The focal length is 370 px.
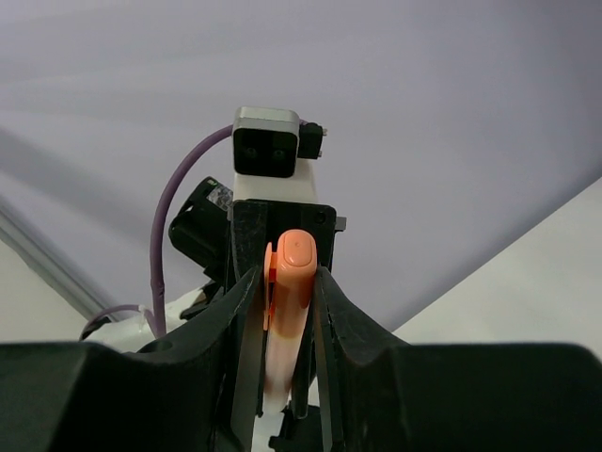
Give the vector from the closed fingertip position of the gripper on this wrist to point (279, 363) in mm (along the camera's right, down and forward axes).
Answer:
(-5, 41, 15)

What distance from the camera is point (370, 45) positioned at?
1.929 ft

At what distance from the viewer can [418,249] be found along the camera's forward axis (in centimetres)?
69.0

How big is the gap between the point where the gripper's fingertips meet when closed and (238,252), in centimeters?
7.4

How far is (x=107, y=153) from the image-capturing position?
61.4cm

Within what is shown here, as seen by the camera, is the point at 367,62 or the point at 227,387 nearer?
the point at 227,387

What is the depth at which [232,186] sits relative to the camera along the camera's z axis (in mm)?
626

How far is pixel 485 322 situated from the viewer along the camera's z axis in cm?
52.3

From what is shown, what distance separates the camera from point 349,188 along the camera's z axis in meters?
0.65

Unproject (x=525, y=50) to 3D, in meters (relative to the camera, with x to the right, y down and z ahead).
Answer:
(0.361, -0.289, 0.597)

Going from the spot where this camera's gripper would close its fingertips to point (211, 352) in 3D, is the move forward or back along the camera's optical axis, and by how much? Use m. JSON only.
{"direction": "back", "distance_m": 0.079}

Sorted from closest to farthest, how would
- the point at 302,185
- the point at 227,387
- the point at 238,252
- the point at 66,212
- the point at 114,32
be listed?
the point at 227,387 < the point at 238,252 < the point at 302,185 < the point at 114,32 < the point at 66,212

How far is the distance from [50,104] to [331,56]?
456 millimetres

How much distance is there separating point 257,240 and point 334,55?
0.47 m

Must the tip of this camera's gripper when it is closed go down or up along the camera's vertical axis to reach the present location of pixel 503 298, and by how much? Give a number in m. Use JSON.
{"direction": "down", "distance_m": 0.082}

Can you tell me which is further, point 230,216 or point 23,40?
point 23,40

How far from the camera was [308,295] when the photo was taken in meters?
0.13

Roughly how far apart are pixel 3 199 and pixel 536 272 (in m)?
0.86

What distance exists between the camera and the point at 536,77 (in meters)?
0.61

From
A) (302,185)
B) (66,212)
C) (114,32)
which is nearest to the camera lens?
(302,185)

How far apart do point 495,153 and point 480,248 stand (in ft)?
0.57

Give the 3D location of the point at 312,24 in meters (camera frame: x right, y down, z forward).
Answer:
(0.015, -0.317, 0.575)

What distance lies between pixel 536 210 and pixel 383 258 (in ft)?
0.96

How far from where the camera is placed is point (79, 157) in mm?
614

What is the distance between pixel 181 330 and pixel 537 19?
2.400 feet

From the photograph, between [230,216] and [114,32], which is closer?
[230,216]

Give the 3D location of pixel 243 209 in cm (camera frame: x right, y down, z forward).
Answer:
(-3.7, -1.2, 23.0)
